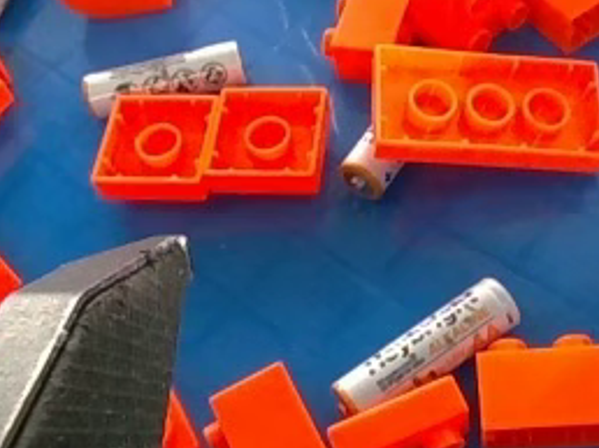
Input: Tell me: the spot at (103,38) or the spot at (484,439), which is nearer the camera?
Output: the spot at (484,439)
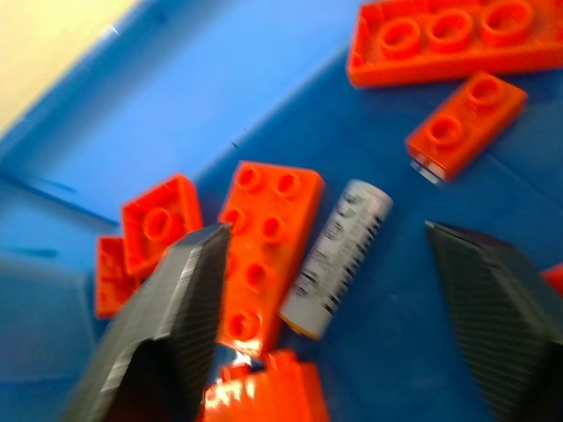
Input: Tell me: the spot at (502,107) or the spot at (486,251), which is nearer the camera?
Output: the spot at (486,251)
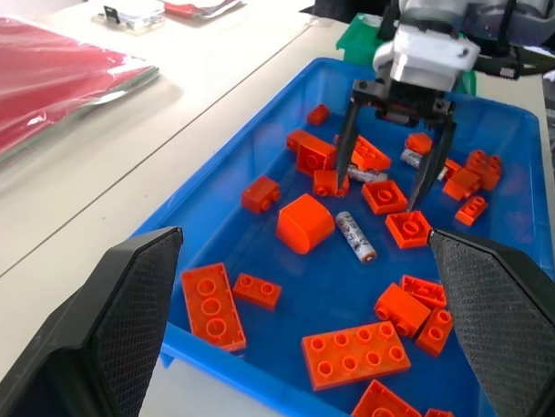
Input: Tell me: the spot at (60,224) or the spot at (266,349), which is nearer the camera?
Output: the spot at (266,349)
